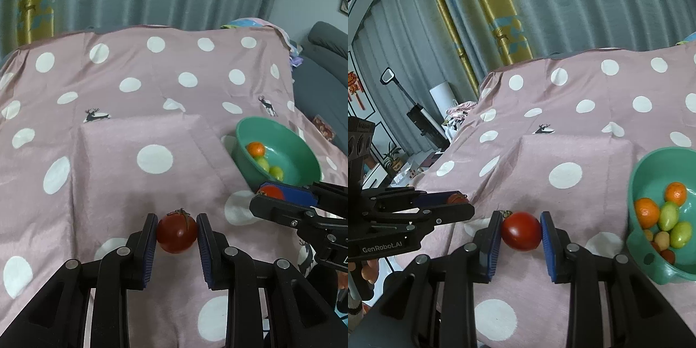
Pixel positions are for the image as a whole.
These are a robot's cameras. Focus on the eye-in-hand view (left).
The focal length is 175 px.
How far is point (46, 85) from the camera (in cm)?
39.0
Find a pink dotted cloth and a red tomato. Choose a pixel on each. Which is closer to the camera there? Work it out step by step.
Pink dotted cloth: at (111, 73), depth ≈ 47.2 cm
Red tomato: at (176, 236), depth ≈ 10.2 cm
Compare the depths: 10.2 < 47.2
Closer: red tomato
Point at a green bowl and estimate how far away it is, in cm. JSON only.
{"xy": [307, 149], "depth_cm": 31.8}
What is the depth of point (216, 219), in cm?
26.0
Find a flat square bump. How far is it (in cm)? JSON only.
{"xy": [145, 147], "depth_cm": 33.7}
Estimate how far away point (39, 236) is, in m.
0.178
